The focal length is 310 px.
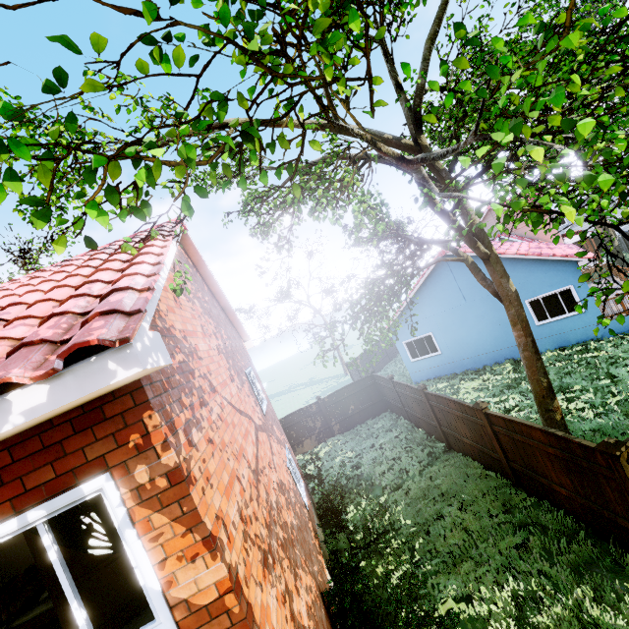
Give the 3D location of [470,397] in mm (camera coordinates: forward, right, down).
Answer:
(14672, 7267, 3874)

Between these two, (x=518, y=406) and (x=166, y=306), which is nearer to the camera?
(x=166, y=306)

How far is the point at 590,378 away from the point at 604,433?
3386 mm

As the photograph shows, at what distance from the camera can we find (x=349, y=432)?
17062mm

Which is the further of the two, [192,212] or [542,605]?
[542,605]

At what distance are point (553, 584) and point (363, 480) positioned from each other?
6936 millimetres

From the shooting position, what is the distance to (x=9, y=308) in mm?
3875

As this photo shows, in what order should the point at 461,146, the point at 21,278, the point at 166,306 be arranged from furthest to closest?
the point at 21,278 → the point at 166,306 → the point at 461,146

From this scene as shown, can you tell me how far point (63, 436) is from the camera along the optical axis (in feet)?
8.50

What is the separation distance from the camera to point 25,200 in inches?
63.7

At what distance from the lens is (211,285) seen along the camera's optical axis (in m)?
9.66

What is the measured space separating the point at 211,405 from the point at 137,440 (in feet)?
5.84

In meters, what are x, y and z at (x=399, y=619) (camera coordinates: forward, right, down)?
(6.33, 1.71, 6.14)

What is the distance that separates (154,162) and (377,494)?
11.8 metres

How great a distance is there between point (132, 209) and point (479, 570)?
8.82m

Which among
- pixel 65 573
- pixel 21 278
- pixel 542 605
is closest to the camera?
pixel 65 573

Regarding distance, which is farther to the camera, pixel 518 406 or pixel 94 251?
pixel 518 406

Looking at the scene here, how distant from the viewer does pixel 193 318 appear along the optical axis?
18.7 ft

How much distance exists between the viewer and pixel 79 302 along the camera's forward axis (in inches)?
121

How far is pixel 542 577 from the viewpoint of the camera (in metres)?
5.79

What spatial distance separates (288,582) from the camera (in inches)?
167

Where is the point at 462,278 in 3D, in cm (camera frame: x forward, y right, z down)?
(1736, 816, -198)

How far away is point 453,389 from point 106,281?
17.1 m
